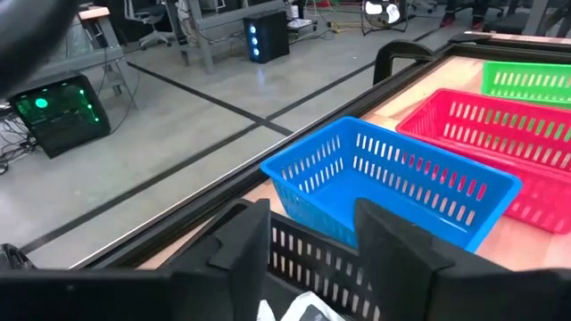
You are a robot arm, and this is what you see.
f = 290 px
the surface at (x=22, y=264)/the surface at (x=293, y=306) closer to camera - The surface at (x=293, y=306)
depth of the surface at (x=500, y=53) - 51.6 centimeters
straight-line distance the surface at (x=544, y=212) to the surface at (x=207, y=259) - 26.5 centimeters
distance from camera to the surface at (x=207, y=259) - 6.2 centimeters
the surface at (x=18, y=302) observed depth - 3.6 centimeters
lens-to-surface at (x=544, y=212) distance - 21.8 centimeters
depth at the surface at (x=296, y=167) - 26.1 centimeters
